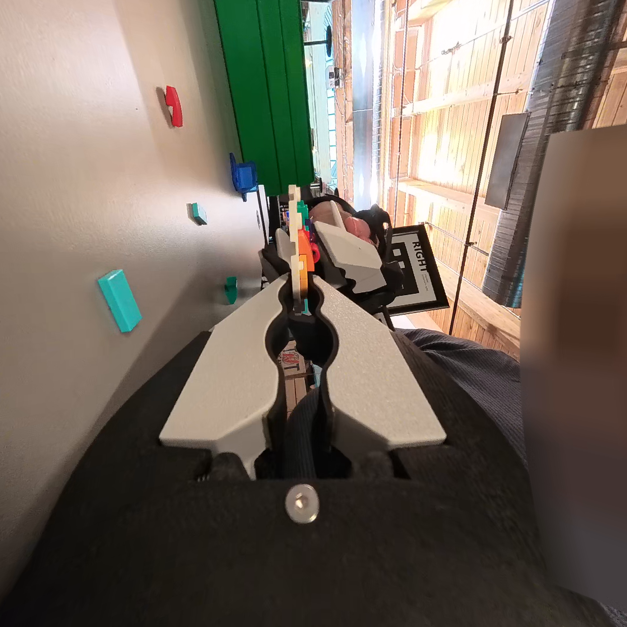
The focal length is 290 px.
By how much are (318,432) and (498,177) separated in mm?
2966

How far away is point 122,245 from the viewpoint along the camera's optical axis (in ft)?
0.286

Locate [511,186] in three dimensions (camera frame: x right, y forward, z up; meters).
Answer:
(1.579, 2.348, 1.023)

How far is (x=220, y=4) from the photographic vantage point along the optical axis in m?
0.332

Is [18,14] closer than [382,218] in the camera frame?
Yes

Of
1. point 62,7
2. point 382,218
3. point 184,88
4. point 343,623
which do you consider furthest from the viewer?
point 382,218

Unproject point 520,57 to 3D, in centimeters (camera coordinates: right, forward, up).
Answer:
(217.5, 306.4, 271.0)

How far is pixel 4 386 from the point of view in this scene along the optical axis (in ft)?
0.157

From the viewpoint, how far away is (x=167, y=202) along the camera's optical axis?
125mm

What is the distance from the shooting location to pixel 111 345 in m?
0.077

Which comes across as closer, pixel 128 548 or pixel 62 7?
pixel 128 548

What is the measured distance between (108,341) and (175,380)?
0.020m

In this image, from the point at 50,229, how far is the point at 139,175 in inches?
2.12

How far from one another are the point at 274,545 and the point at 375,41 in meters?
6.515

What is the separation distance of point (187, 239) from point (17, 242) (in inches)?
3.80

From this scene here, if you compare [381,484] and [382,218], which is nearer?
[381,484]

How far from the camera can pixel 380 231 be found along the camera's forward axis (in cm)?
24.4

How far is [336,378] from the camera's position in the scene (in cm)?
8.0

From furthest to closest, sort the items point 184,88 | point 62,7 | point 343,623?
point 184,88
point 62,7
point 343,623

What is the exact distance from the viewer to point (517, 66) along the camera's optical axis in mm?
3108

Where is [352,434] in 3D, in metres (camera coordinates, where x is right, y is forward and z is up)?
(0.009, 0.070, -0.029)

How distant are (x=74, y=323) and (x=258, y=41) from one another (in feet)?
1.451

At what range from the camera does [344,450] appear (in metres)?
0.078
